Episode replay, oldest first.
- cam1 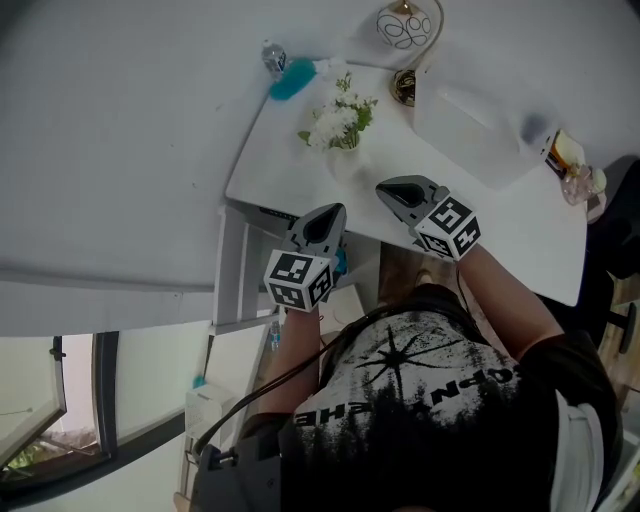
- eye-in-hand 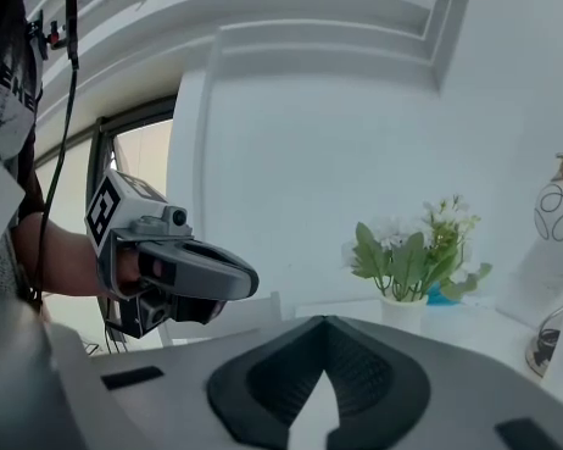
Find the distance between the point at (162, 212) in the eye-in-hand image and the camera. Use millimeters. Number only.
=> 205
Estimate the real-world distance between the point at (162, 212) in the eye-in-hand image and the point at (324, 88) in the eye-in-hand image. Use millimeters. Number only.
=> 658
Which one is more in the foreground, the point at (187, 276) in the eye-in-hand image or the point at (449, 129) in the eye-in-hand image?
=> point at (187, 276) in the eye-in-hand image
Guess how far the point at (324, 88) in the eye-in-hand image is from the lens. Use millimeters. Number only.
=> 564
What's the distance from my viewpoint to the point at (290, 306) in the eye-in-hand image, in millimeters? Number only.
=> 599
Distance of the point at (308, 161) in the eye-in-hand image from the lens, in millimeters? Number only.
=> 578
